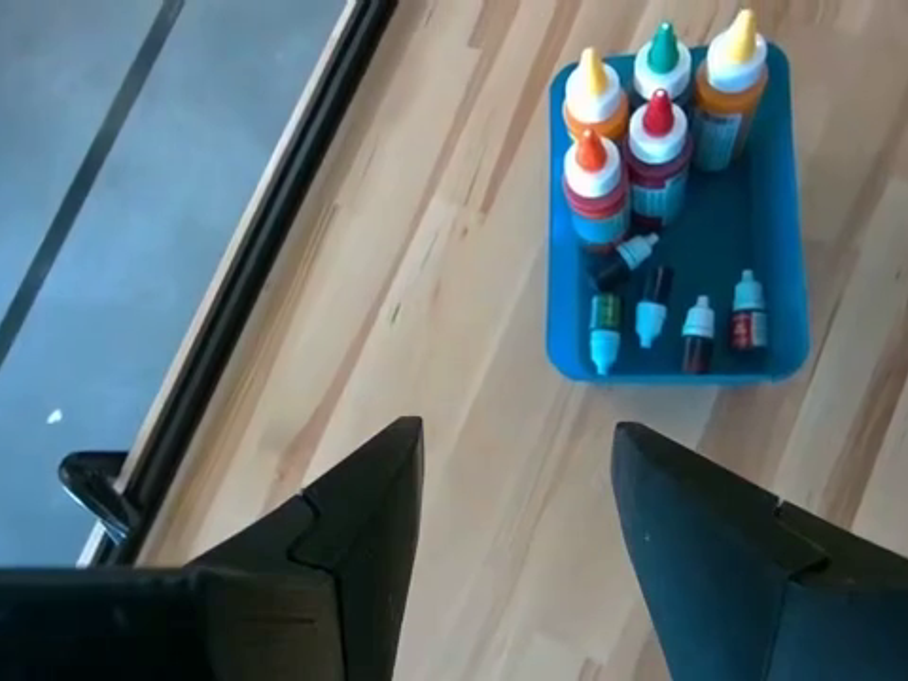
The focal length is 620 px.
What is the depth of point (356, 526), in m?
0.07
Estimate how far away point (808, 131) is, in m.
0.37
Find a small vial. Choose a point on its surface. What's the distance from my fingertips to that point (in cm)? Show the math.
Where the fingertips would meet: pixel (529, 452), depth ≈ 11.0 cm
Small vial: pixel (606, 303), depth ≈ 36.5 cm
Forward = object depth - fingertip depth = 36.5 - 11.0 = 25.5 cm
Right of the fingertips ≈ 6.9 cm
Down from the fingertips ≈ -4.4 cm
Distance = sqrt(forward^2 + right^2 + down^2) = sqrt(25.5^2 + 6.9^2 + (-4.4)^2) = 26.8 cm
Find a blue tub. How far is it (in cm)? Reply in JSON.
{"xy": [736, 229], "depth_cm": 37.0}
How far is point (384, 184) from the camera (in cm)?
44.2
